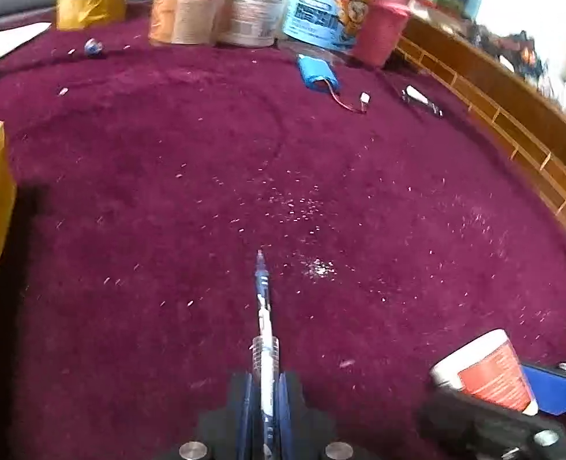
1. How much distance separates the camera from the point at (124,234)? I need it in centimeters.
That's 15.4 centimeters.
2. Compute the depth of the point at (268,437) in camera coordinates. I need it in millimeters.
Roughly 93 millimeters.
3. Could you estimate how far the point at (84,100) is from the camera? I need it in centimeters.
Estimated at 23.4 centimeters.
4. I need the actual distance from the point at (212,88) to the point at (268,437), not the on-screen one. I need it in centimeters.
It comes to 27.3 centimeters.
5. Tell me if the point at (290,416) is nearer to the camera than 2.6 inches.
no
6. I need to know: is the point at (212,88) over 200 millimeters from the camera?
yes
